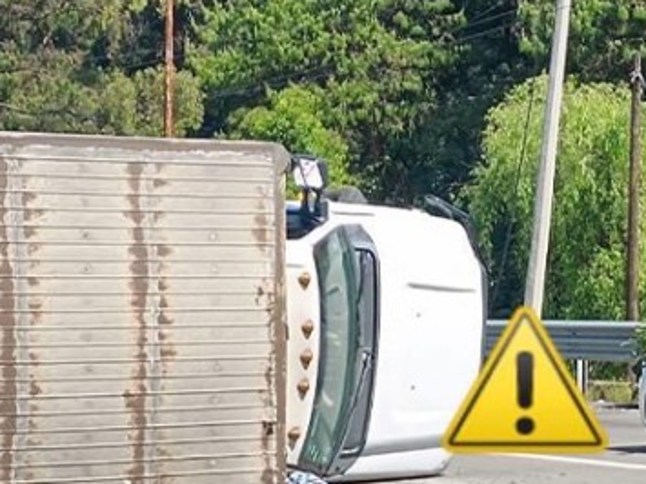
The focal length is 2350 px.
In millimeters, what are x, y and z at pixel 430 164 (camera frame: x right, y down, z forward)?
(2799, -2017, 61206)

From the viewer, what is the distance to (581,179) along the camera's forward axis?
149 ft

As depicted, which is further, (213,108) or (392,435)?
(213,108)

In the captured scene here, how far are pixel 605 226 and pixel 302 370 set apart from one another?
3093cm

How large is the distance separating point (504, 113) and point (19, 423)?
34.8 meters

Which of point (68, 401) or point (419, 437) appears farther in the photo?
point (419, 437)

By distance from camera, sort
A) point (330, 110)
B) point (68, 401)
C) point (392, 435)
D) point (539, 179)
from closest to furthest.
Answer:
point (68, 401) → point (392, 435) → point (539, 179) → point (330, 110)

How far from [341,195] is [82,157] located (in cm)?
385

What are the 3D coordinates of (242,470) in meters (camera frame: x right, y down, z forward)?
(-0.49, 1.40, 14.34)

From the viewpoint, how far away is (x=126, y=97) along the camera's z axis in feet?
194

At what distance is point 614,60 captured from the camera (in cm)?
5643

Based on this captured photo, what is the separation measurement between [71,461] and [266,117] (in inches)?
1864

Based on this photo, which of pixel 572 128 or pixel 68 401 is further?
pixel 572 128

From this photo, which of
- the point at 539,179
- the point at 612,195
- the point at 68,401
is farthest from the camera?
the point at 612,195

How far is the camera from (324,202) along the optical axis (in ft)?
52.2

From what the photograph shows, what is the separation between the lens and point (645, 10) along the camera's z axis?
184ft

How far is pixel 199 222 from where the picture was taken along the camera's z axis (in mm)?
14129

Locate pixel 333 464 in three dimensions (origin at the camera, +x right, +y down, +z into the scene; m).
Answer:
(0.07, 1.49, 15.67)

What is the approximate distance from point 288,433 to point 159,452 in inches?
57.4

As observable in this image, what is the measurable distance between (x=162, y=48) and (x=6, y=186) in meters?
51.9

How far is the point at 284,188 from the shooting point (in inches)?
581

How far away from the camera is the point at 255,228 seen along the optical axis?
14.4 metres

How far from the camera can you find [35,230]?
44.4 ft
